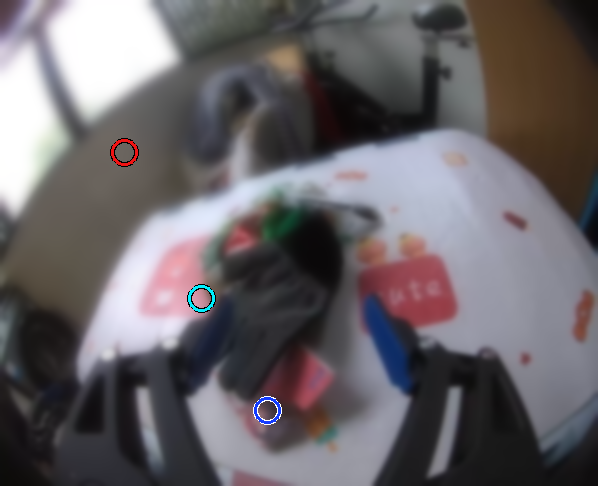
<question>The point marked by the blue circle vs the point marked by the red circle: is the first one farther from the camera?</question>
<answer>no</answer>
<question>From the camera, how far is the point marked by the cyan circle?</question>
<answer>30.7 cm</answer>
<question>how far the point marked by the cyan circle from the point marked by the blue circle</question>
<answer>20.1 cm</answer>
